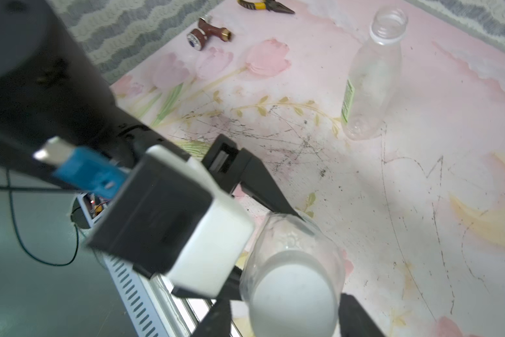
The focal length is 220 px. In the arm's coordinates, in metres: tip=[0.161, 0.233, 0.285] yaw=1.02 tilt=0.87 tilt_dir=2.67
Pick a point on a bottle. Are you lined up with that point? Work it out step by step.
Bottle: at (377, 61)
Spot straight below the gripper: (284, 307)
Gap right in the picture ~ 0.108 m
Gap up in the picture ~ 0.248 m
Picture right, in the arm's axes = (cos(yaw), sin(yaw)) = (cos(1.02), sin(1.02)) = (0.523, 0.852)
Picture up, in the arm's axes = (-sin(yaw), cos(yaw)) = (-0.852, 0.523)
Move = gap right * picture right + gap up * picture up = 0.108 * (0.523, 0.852) + 0.248 * (-0.852, 0.523) = (-0.155, 0.222) m
Target = tip + move = (0.161, 0.233) + (-0.155, 0.222) = (0.006, 0.455) m
Length of the move = sqrt((-0.155)**2 + 0.222**2) = 0.271 m
Lined up (within 0.02 m)? 0.271 >= 0.02, so no
